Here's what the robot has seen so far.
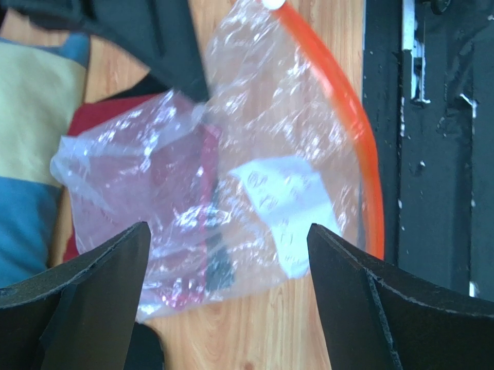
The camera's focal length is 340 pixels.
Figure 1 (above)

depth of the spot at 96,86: 52.2cm
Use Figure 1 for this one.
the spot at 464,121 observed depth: 32.6cm
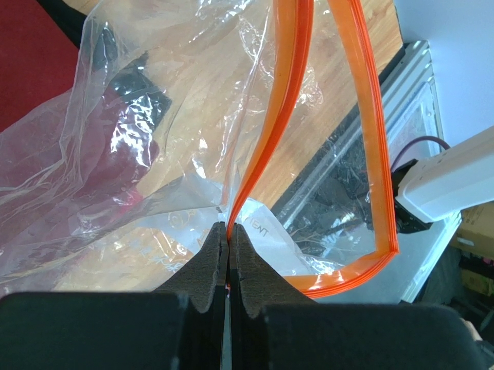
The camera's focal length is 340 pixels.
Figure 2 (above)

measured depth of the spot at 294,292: 7.5cm
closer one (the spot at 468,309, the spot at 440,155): The spot at 440,155
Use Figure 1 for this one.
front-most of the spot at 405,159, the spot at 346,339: The spot at 346,339
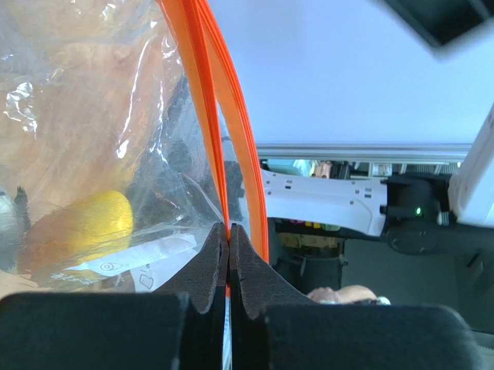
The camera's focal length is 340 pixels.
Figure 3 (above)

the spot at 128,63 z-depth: 18.6cm
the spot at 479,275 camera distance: 380.2cm
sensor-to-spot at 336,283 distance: 318.0cm
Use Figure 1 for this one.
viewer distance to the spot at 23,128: 45.6cm
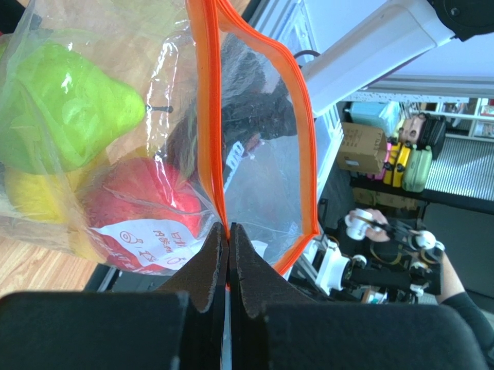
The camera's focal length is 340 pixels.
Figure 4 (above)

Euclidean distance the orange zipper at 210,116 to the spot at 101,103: 9.5cm
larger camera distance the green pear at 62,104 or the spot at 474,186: The spot at 474,186
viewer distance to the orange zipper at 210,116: 11.1cm
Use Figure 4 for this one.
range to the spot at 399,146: 364.0cm
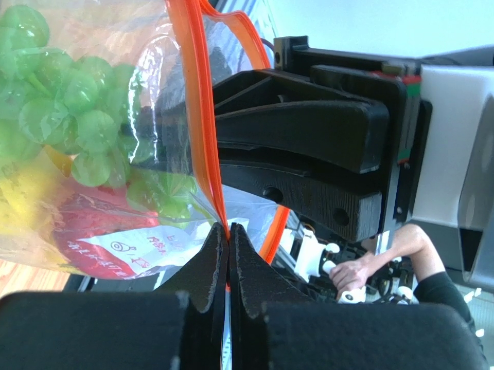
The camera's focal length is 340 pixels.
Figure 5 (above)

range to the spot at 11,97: 12.8cm
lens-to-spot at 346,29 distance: 70.3cm
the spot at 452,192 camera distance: 13.1cm
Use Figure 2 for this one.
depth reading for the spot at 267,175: 43.3cm
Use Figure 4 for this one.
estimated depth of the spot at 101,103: 17.6cm
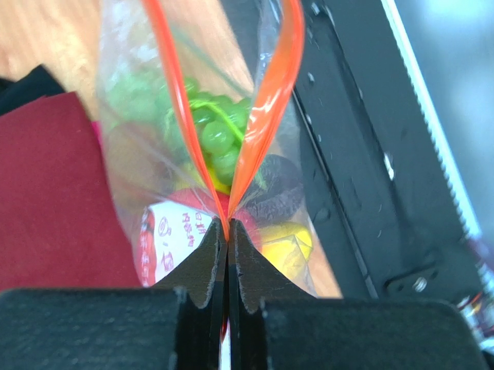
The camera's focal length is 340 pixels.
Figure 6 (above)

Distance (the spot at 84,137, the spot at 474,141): 42.1cm
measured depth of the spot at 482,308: 38.9cm
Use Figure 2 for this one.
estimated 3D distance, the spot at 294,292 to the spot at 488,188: 31.0cm
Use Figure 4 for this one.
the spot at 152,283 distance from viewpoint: 48.1cm
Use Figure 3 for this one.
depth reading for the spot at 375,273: 401.5cm
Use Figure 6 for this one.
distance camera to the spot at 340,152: 37.6cm
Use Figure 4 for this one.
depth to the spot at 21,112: 16.6cm
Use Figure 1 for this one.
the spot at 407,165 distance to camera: 34.4cm
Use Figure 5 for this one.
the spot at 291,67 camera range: 18.0cm
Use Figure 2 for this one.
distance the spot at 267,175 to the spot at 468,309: 294.8cm
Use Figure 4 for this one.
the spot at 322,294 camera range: 109.6cm
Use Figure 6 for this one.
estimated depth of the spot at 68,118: 34.2cm
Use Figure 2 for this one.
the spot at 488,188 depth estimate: 30.7cm
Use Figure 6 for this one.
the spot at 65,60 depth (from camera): 36.6cm
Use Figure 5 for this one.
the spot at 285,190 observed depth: 15.0cm
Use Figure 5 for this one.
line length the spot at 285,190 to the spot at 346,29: 66.9cm
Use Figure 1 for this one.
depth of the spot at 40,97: 47.3cm
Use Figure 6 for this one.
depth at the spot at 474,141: 37.5cm
